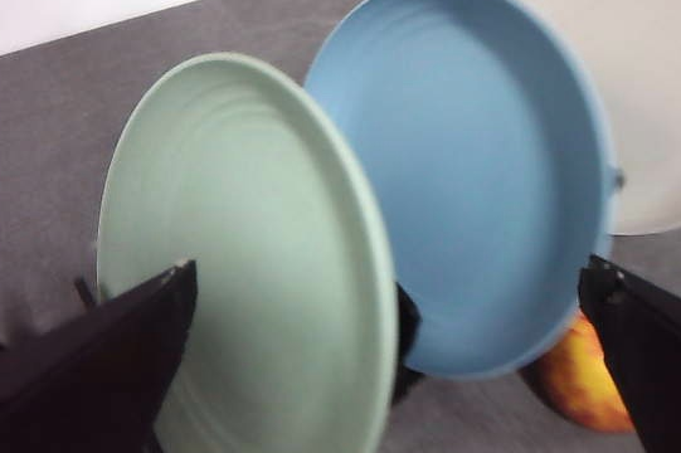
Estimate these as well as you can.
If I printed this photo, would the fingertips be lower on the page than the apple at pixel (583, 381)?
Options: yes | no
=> no
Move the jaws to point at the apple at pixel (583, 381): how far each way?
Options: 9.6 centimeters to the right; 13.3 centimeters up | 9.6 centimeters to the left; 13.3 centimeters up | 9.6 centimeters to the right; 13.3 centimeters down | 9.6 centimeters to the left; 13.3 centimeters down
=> 9.6 centimeters to the right; 13.3 centimeters down
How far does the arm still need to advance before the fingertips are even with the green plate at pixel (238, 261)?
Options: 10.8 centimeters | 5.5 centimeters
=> 10.8 centimeters
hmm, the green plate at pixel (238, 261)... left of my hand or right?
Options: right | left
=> left
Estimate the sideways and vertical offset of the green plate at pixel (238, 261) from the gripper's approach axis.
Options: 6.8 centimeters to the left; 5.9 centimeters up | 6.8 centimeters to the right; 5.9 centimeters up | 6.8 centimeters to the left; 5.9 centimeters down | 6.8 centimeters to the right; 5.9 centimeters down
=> 6.8 centimeters to the left; 5.9 centimeters down
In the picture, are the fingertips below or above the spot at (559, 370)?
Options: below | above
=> above
